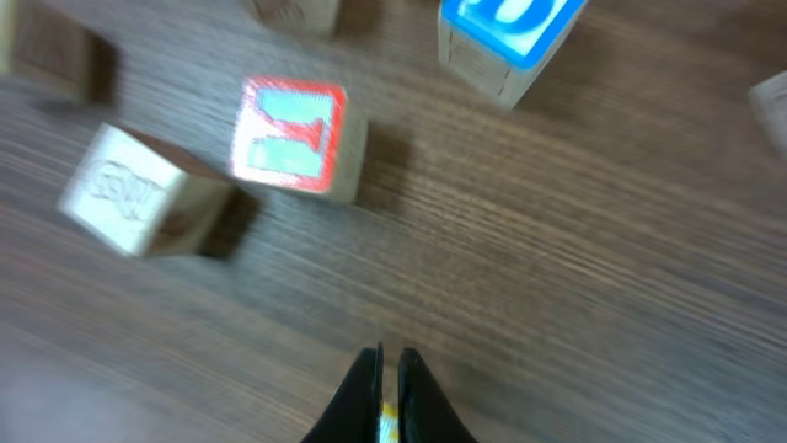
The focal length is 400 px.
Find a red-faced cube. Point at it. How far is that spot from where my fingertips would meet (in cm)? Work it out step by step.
Where the fingertips would meet: at (388, 366), depth ≈ 9.5 cm
Red-faced cube: at (292, 135), depth ≈ 10.8 cm
Forward = object depth - fingertip depth = 10.8 - 9.5 = 1.3 cm
Right of the fingertips ≈ -2.6 cm
Down from the fingertips ≈ -5.8 cm
Straight-line distance = √(forward² + right² + down²) = √(1.3² + (-2.6)² + (-5.8)²) = 6.5 cm
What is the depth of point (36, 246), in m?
0.15
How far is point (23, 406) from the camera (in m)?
0.15
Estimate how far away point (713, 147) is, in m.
0.12
